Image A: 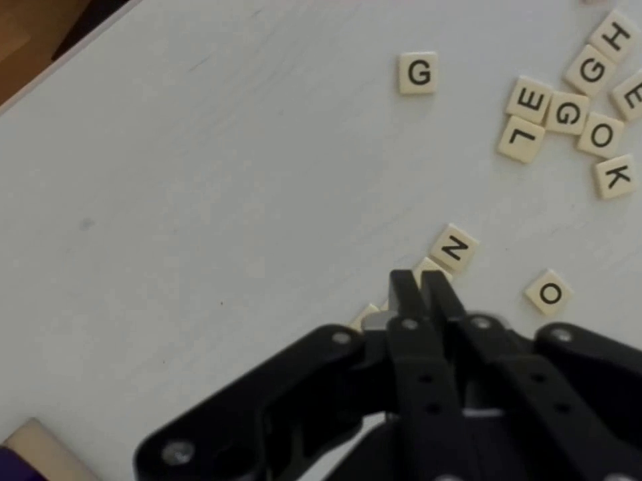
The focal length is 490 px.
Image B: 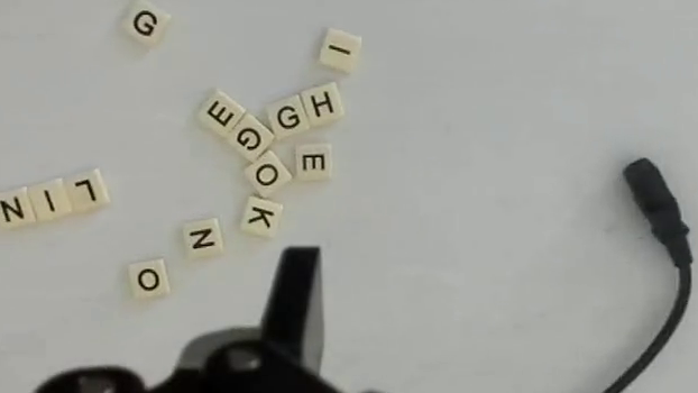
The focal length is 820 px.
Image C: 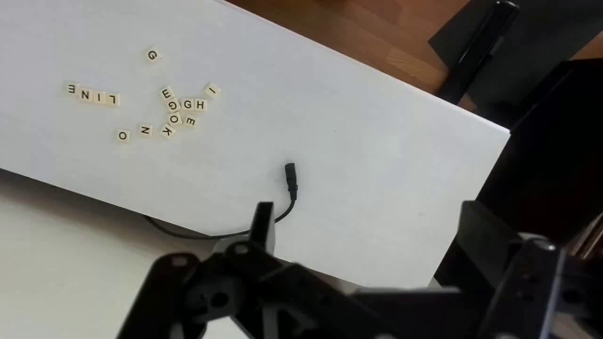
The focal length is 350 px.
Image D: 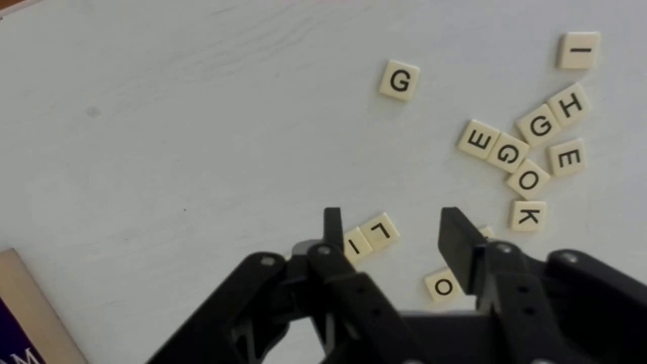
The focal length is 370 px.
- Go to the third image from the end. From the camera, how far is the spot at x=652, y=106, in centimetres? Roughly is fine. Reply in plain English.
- About 43 centimeters from the camera.
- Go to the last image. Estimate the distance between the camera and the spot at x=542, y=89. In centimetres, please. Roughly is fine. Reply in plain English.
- I'd say 21 centimeters.
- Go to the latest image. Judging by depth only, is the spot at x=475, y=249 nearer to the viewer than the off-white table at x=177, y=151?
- Yes.
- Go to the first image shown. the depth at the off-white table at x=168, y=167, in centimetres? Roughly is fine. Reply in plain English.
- Close to 25 centimeters.
